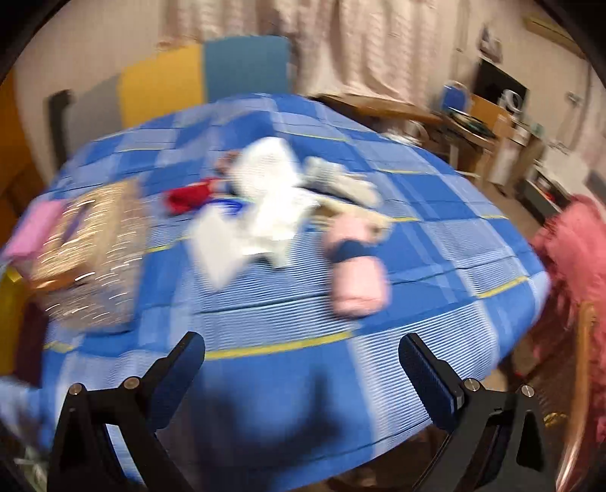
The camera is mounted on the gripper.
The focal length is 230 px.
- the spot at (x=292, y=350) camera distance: 0.20 metres
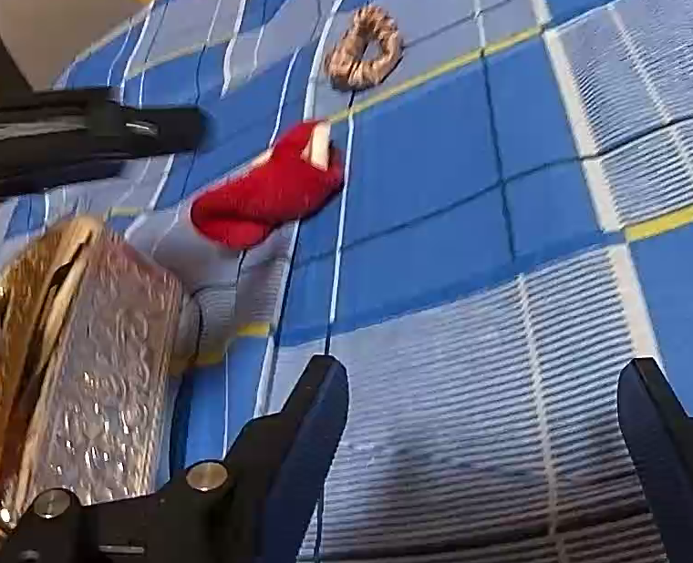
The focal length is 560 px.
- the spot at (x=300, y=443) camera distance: 0.10 metres
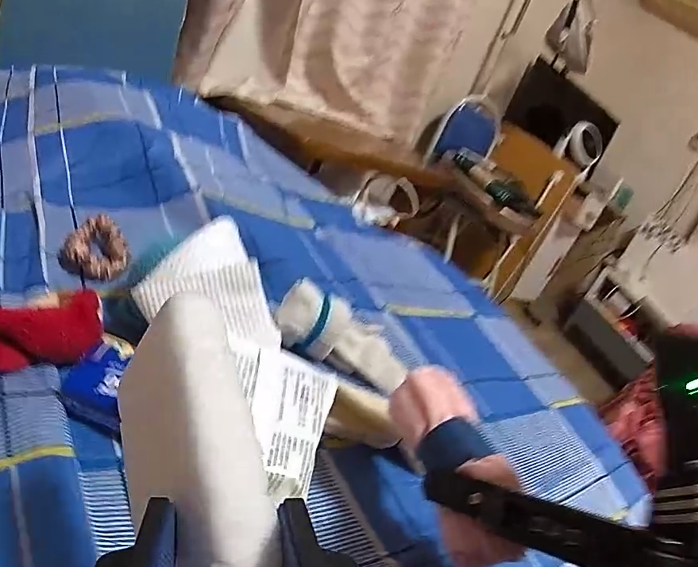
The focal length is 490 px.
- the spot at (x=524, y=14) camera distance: 1.81 metres
